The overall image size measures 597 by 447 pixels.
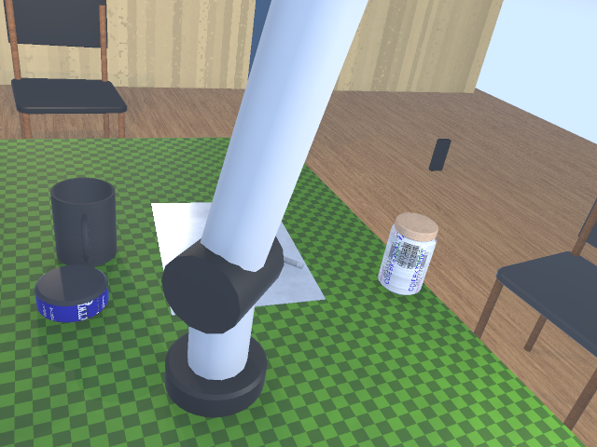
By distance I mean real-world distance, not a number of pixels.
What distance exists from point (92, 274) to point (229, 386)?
0.853ft

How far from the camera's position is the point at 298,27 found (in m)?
0.36

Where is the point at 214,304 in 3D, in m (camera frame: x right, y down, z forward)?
(-0.080, 0.078, 0.485)

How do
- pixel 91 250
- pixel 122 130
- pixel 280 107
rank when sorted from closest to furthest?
pixel 280 107 < pixel 91 250 < pixel 122 130

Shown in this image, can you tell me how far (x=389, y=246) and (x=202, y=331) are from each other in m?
0.37

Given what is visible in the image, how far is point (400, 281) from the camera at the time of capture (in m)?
0.79

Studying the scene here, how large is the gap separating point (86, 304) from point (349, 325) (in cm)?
34.9

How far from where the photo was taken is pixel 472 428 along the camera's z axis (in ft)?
1.94

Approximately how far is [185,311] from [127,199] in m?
0.49

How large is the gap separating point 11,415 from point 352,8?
50.7 cm

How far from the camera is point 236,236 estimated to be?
459 mm

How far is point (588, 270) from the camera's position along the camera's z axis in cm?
167.2

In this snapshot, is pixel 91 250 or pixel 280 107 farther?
pixel 91 250

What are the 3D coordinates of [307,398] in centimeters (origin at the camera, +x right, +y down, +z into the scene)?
(1.1, 20.7, 59.8)

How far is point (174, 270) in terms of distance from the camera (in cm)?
48.7

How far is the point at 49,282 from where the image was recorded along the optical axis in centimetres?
65.7

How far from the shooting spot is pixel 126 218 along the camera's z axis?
2.889ft

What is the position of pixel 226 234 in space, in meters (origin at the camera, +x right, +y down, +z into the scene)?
(-0.065, 0.010, 0.462)

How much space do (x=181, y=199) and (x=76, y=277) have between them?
322 millimetres

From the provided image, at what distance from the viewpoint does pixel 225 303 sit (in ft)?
1.57

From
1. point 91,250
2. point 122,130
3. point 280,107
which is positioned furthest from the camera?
point 122,130

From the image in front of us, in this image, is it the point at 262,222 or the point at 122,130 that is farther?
the point at 122,130
